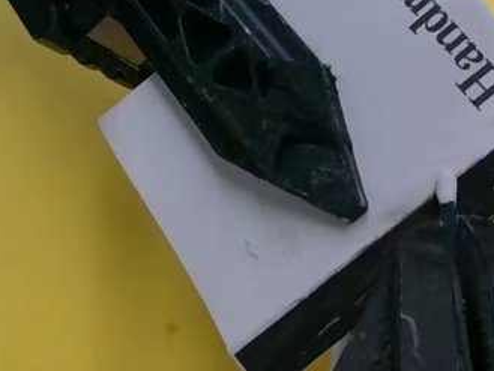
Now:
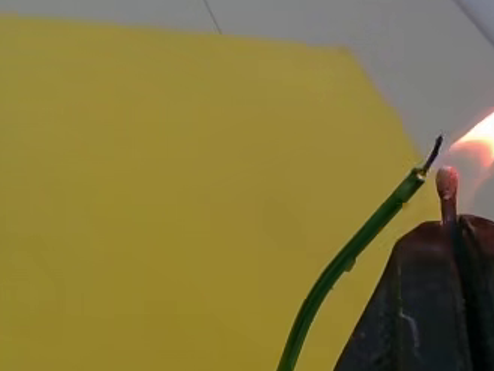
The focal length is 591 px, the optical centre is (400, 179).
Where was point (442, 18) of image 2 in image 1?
out of view
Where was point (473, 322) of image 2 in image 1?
on the gripper
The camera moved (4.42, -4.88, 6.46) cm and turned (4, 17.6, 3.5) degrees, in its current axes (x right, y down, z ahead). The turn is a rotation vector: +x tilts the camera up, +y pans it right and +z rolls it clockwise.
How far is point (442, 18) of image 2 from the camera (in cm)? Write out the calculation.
Match in image 1: out of view, so can't triangulate
Depth: about 69.3 cm
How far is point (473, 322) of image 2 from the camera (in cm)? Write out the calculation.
Match in image 1: it moves with the camera, so can't triangulate
Depth: about 7.2 cm
